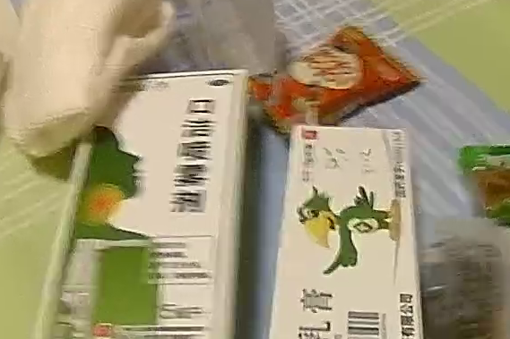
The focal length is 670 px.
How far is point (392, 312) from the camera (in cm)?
16.1
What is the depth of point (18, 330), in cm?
20.5
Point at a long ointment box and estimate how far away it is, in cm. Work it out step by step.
Position in the image: (350, 308)
Edge pixels: (270, 322), (423, 329)
Size in the image = √((423 − 270)² + (329 − 322)²) = 153 px
True size ≈ 3.7 cm
Distance from the camera = focal length × true size / size in the image = 670 × 3.7 / 153 = 16.2 cm
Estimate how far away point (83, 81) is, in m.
0.20
